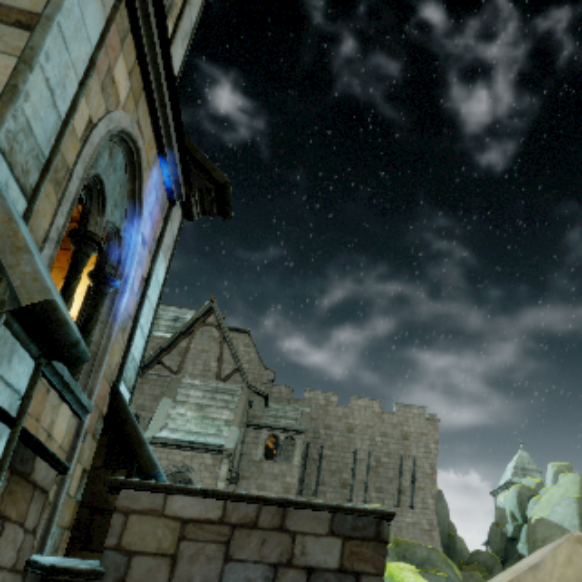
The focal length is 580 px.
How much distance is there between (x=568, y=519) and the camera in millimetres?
35329

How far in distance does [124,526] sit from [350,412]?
3529 centimetres

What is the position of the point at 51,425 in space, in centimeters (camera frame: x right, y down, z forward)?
(-235, 143, 631)

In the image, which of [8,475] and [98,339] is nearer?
[8,475]

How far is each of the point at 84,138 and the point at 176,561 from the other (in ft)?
13.5

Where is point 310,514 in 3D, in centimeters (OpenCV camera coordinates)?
(20, 219, 543)

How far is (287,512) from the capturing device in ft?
17.8

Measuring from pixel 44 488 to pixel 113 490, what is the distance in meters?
0.68

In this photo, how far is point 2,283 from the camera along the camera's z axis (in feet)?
13.3

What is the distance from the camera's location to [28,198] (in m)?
5.30

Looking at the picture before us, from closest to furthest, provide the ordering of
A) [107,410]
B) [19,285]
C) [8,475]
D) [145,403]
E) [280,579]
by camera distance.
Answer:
[19,285] → [8,475] → [280,579] → [107,410] → [145,403]

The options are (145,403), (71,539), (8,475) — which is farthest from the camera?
(145,403)

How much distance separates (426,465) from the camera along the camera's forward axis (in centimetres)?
3767

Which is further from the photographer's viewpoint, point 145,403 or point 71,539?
point 145,403

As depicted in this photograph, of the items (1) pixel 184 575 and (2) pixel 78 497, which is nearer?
(1) pixel 184 575

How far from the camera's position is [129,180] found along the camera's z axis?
808 cm

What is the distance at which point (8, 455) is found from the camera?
4.22 metres

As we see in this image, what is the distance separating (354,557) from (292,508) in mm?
761

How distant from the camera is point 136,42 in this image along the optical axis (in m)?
7.43

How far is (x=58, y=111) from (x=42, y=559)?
12.9 ft

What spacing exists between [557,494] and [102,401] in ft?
130

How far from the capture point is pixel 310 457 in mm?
37759

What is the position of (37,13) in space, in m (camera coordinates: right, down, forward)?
(-1.88, -2.07, 5.44)
